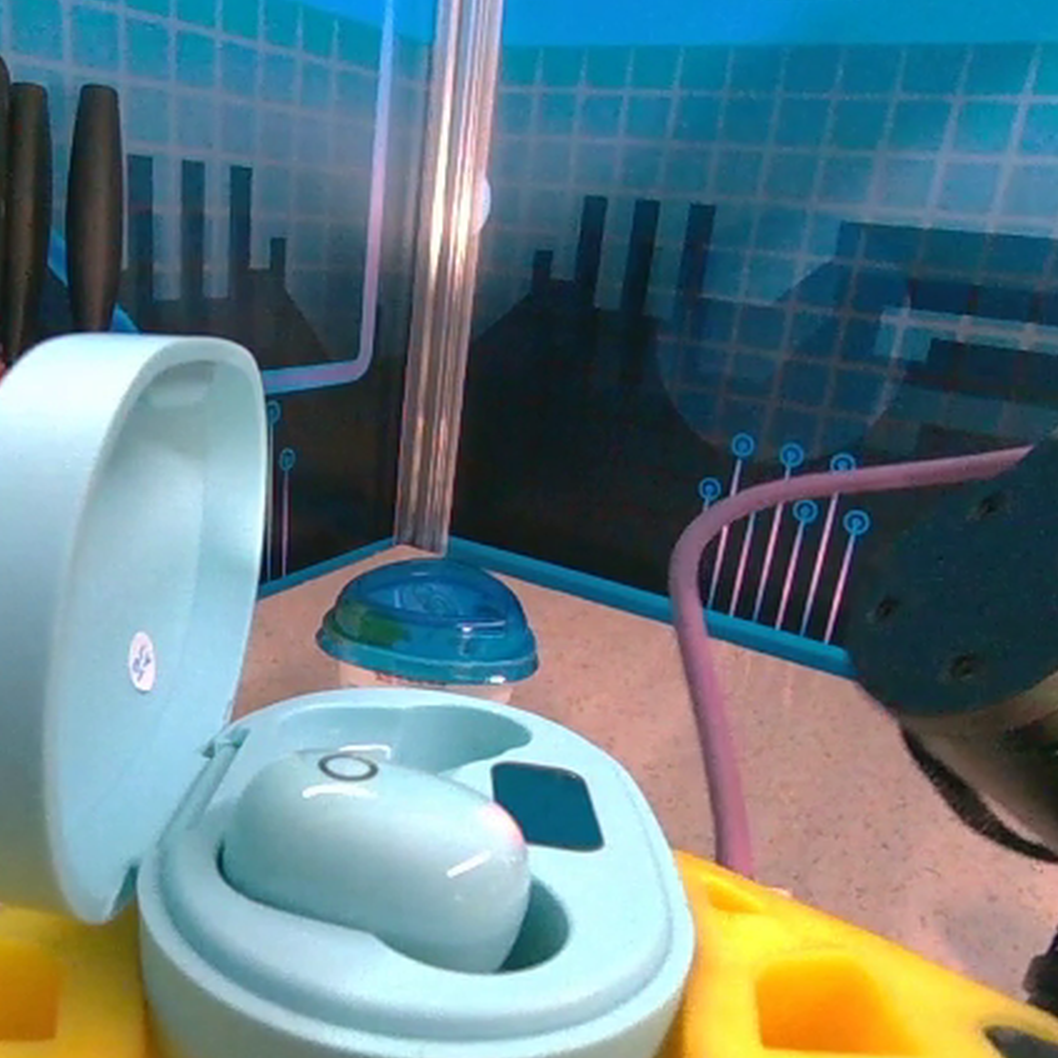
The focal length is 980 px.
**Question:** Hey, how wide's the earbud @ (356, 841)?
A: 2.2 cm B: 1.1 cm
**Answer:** B

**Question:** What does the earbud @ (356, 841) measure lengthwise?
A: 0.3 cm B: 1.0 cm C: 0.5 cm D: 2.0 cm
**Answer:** D

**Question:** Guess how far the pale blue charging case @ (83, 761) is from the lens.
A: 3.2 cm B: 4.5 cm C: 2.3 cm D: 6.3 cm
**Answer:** D

